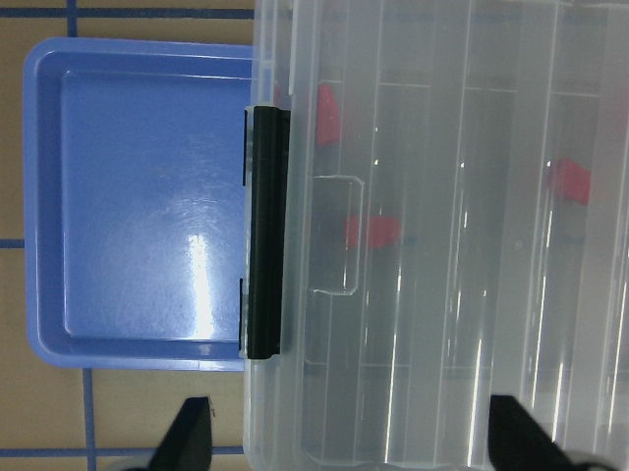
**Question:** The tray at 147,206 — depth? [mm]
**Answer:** Around 484 millimeters

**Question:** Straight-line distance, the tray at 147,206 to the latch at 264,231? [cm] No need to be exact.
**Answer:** Around 22 centimeters

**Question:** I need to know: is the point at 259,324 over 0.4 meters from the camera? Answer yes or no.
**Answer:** No

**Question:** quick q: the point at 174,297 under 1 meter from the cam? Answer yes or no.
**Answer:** Yes

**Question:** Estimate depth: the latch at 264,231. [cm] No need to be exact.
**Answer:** Around 32 centimeters

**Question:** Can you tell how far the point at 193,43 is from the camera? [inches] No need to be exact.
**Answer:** Around 18 inches

